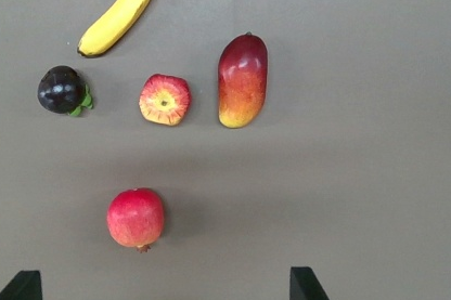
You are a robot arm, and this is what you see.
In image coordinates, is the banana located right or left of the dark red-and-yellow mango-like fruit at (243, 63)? left
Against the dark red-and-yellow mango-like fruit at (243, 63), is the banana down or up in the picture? up
